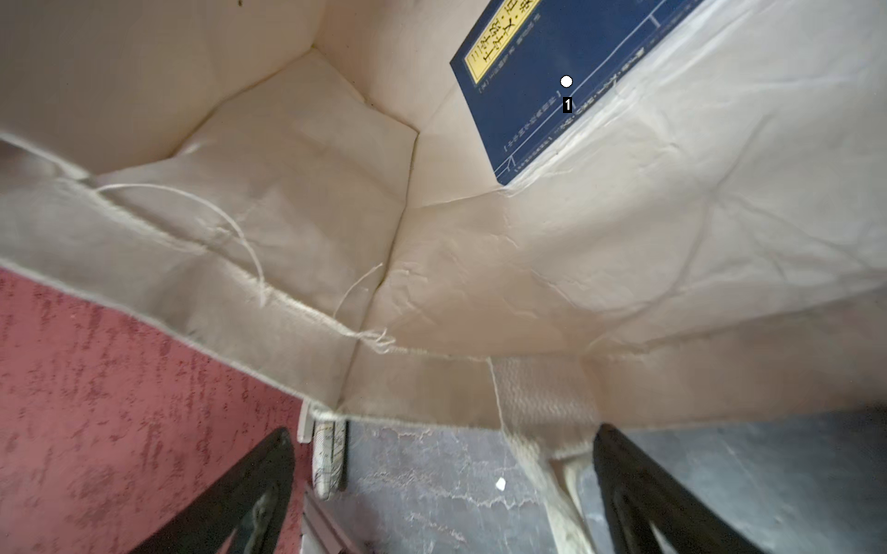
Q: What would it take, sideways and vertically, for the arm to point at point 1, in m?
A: 0.075 m to the right, 0.100 m up
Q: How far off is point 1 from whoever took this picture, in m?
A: 0.186 m
